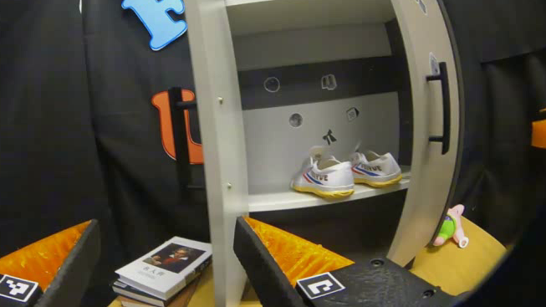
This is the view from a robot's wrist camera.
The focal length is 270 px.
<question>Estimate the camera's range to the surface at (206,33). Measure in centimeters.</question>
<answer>About 21.7 cm.</answer>
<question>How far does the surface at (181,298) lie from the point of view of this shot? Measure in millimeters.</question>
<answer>I'd say 596 mm.</answer>
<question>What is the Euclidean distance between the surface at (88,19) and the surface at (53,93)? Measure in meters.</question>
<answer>They're about 0.410 m apart.</answer>
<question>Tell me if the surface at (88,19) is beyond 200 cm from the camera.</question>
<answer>no</answer>
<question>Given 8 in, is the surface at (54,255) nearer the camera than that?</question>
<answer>yes</answer>
